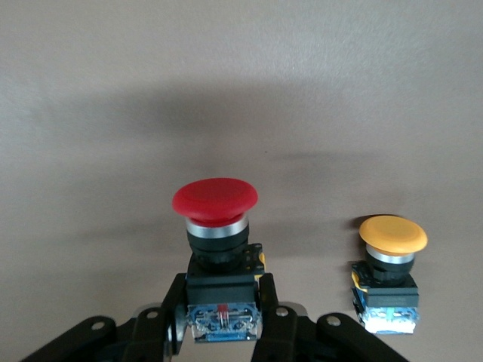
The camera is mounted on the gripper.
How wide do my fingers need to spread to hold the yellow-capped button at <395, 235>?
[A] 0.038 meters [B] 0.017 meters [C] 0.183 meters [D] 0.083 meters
A
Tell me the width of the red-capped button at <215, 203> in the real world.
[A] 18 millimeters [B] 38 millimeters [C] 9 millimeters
B
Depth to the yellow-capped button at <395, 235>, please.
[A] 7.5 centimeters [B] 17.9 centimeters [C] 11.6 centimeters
B
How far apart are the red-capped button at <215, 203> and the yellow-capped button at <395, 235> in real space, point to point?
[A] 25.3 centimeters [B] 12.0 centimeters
B
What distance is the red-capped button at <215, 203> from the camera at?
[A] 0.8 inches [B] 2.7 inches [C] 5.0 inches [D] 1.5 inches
C
